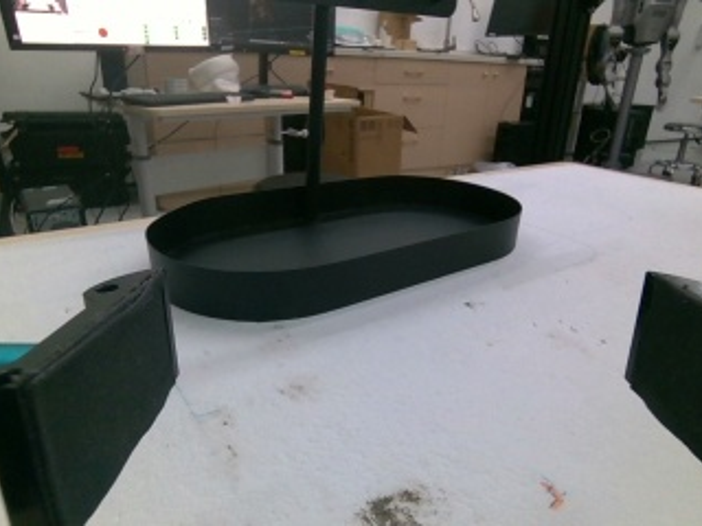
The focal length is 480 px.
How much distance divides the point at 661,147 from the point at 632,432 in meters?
4.750

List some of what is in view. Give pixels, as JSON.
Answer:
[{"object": "tray", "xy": [332, 257]}]

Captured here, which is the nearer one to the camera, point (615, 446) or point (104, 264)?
point (615, 446)

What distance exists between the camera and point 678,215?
48.5 centimetres

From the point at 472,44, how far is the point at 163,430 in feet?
11.430

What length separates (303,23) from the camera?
74.56 inches

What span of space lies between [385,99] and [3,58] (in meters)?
2.075

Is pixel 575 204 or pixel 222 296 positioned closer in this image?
pixel 222 296

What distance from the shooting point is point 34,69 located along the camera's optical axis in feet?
8.474

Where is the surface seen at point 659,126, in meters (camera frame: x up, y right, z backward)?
(1.168, 2.622, -4.011)

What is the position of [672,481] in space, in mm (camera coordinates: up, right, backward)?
(-79, 117, -171)

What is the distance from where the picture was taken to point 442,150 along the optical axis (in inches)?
128.61

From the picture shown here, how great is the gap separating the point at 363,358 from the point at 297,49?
76.60 inches

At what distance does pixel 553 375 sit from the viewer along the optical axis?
228mm

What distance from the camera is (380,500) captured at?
0.160 metres

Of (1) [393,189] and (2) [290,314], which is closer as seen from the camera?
(2) [290,314]

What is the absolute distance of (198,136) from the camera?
6.692ft

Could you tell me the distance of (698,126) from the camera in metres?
3.978
